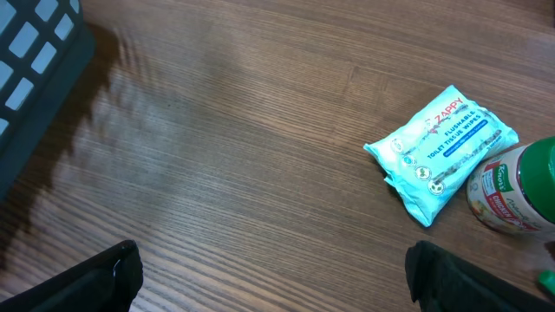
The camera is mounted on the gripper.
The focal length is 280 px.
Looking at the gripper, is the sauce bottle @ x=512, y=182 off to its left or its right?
I'm going with right.
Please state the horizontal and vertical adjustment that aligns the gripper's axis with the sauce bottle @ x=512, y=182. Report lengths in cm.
The sideways and vertical offset from the gripper's axis to the sauce bottle @ x=512, y=182 is 17.3 centimetres to the right and 3.5 centimetres down.
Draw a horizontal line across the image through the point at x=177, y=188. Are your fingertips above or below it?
In the image, the fingertips are below the point at x=177, y=188.
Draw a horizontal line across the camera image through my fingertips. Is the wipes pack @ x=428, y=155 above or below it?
The wipes pack @ x=428, y=155 appears above the fingertips in the camera image.
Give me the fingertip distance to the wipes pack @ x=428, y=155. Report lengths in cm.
The fingertips are 20.1 centimetres from the wipes pack @ x=428, y=155.
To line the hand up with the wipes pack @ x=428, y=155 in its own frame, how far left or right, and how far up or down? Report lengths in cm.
The alignment correction needed for the wipes pack @ x=428, y=155 in the tool frame is 13.2 centimetres to the right and 3.4 centimetres down.
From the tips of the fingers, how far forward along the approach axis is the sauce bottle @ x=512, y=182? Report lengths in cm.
Approximately 10.5 centimetres.
